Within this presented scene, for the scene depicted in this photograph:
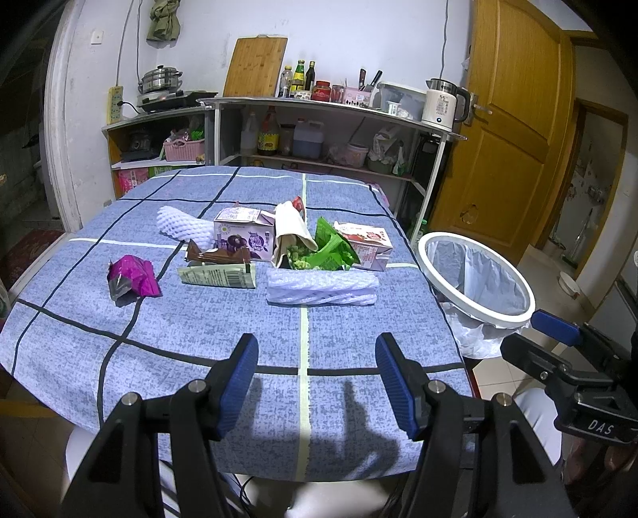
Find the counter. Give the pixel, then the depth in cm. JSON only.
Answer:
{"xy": [223, 331], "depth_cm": 20.1}

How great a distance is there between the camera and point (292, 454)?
0.13 m

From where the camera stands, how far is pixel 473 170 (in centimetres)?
100.5

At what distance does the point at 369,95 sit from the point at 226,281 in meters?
1.33

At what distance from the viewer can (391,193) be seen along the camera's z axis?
1.42 meters

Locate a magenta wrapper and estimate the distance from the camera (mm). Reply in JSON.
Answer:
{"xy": [134, 275], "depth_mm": 193}

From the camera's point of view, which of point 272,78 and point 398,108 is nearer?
point 398,108

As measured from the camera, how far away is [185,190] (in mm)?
442

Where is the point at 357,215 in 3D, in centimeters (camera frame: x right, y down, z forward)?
(7.5, -10.4, 42.2)

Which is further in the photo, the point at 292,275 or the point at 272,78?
the point at 272,78

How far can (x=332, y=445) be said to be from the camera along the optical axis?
0.440ft

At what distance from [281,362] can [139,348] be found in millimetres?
126

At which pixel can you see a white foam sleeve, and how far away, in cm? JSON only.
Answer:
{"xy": [322, 286], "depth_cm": 22.6}

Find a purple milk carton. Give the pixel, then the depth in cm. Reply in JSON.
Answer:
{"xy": [243, 235], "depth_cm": 26.9}

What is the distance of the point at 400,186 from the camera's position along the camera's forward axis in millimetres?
1373

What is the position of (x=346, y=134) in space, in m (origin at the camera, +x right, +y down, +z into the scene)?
(0.182, -0.817, 1.262)

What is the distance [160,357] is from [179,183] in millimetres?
454

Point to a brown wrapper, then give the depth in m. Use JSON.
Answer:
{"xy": [215, 255], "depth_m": 0.243}

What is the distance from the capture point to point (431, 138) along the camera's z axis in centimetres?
117.1

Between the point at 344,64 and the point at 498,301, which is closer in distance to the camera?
the point at 498,301

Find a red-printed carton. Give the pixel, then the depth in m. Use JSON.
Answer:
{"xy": [369, 241], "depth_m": 0.288}

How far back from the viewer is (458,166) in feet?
3.32

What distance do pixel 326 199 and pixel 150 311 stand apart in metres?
0.36
